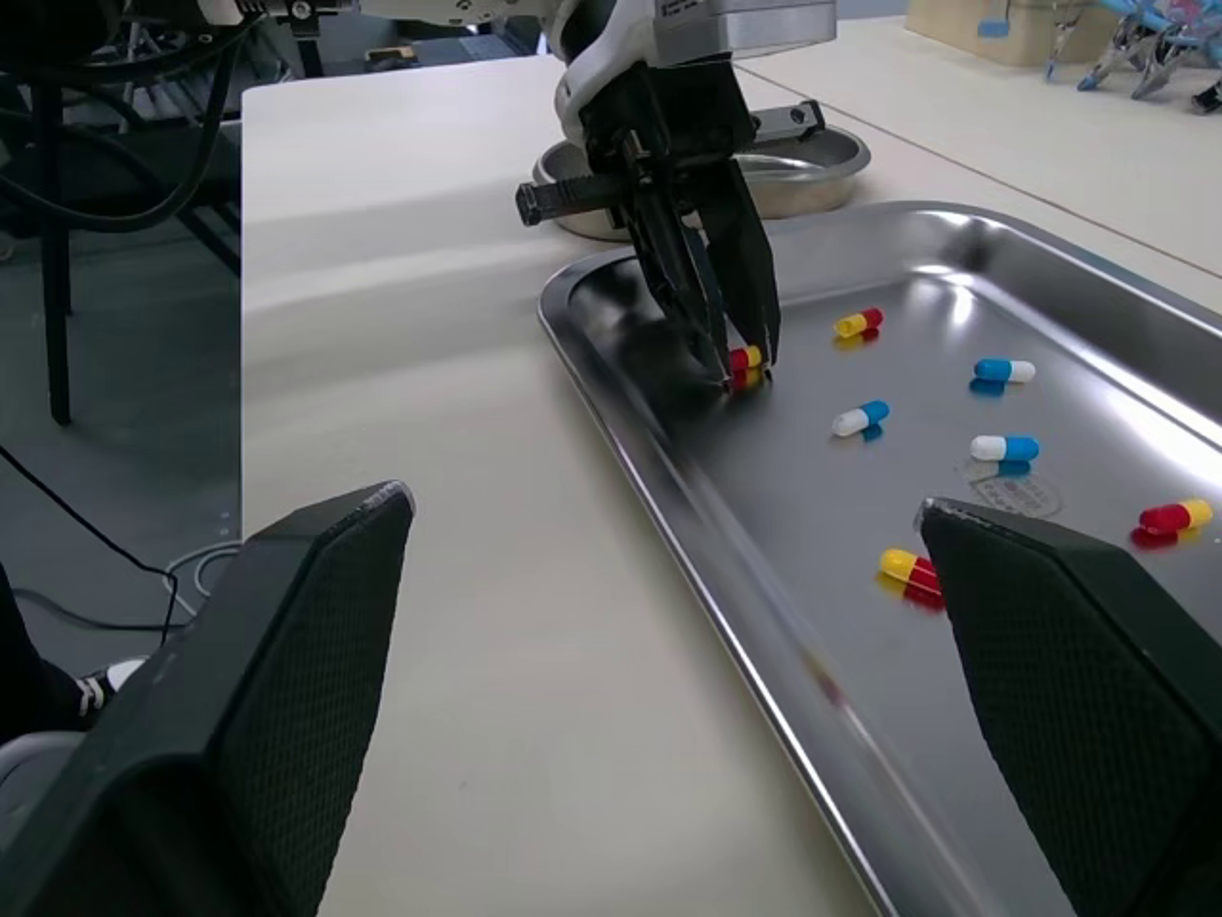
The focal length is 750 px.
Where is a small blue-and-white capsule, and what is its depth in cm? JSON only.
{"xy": [871, 411], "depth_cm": 24.1}
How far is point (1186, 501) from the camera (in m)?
0.20
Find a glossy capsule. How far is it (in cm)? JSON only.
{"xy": [1165, 520], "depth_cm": 19.9}
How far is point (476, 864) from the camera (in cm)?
14.0
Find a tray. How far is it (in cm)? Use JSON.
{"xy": [774, 514], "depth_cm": 21.1}
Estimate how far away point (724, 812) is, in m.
0.15
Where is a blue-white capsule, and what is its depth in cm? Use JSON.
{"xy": [986, 447], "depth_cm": 22.6}
